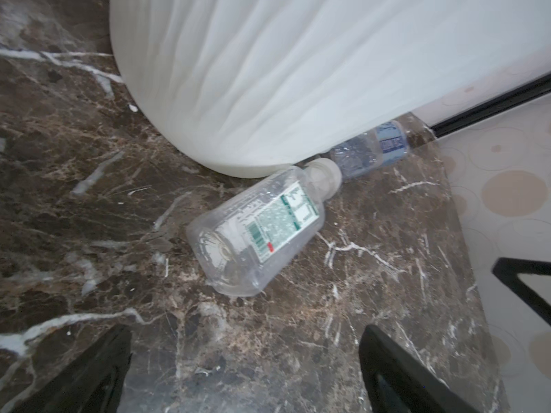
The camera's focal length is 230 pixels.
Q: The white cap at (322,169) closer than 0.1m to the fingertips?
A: no
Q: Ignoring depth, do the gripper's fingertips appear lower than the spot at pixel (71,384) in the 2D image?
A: no
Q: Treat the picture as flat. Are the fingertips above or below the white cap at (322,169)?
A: below
